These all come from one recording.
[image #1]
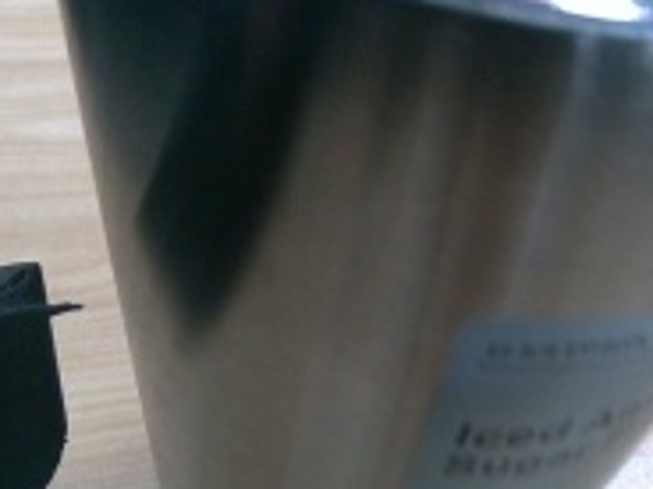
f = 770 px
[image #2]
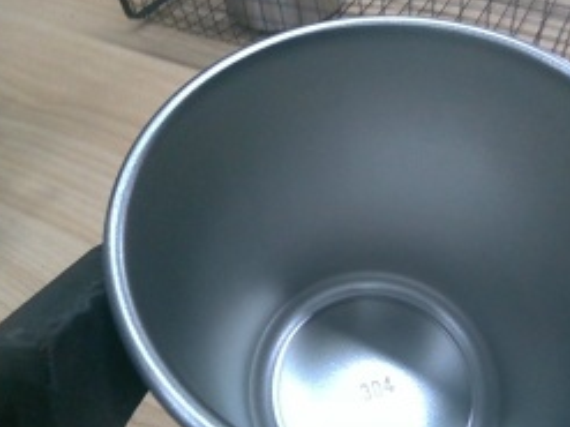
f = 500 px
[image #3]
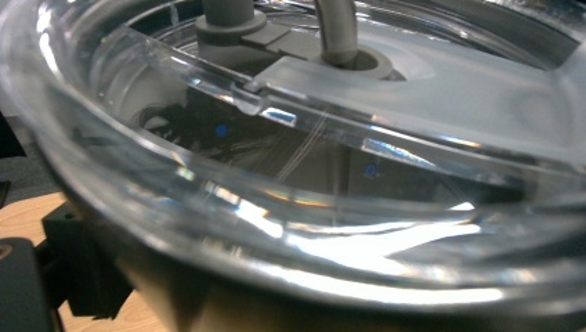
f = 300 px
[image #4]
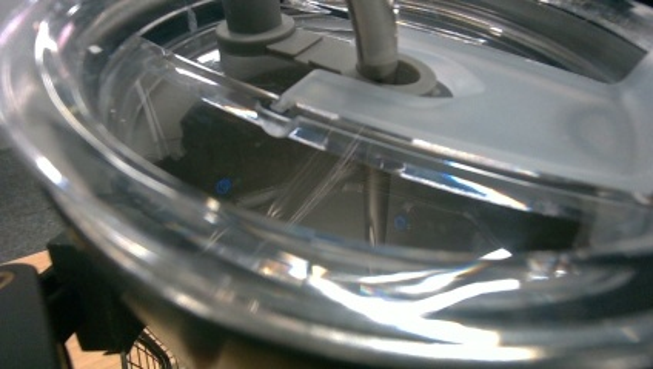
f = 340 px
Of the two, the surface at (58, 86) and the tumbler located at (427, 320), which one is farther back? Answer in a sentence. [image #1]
Measured from the camera, the farther of the surface at (58, 86) and the tumbler located at (427, 320) is the surface at (58, 86).
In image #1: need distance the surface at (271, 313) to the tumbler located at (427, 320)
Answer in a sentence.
Going straight from the surface at (271, 313) to the tumbler located at (427, 320) covers 0.015 m.
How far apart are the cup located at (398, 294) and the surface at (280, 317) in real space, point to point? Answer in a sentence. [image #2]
The distance of the cup located at (398, 294) from the surface at (280, 317) is about 0.030 m.
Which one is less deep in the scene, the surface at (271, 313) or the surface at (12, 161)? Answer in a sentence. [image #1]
Of the surface at (271, 313) and the surface at (12, 161), the one in front from the camera's view is the surface at (271, 313).
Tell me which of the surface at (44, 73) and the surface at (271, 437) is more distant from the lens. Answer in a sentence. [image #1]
Of the surface at (44, 73) and the surface at (271, 437), the more distant from the viewpoint is the surface at (44, 73).
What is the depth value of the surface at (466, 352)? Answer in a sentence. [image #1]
The distance between the lens and the surface at (466, 352) is 0.074 m.
